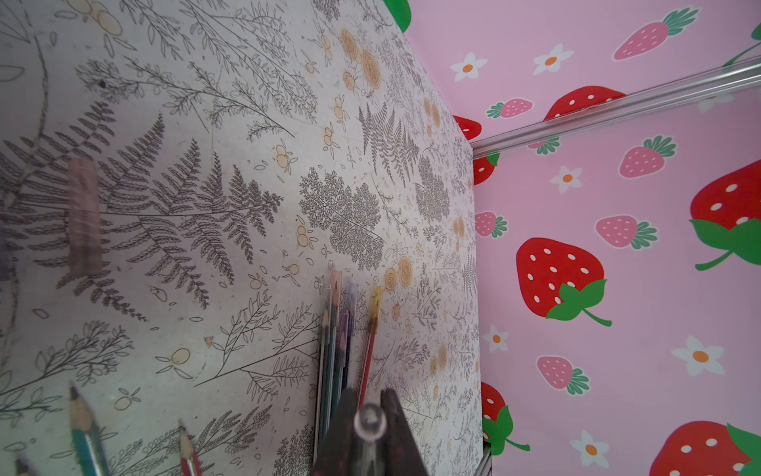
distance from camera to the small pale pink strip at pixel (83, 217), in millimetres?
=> 117 mm.
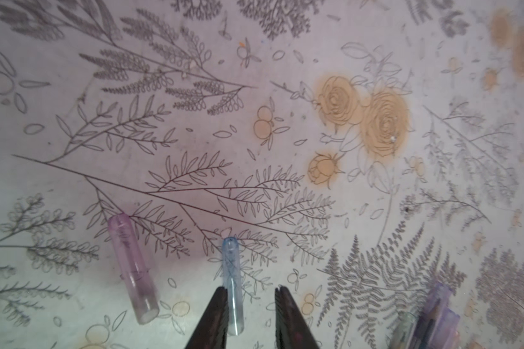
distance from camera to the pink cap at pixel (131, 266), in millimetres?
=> 96 mm.
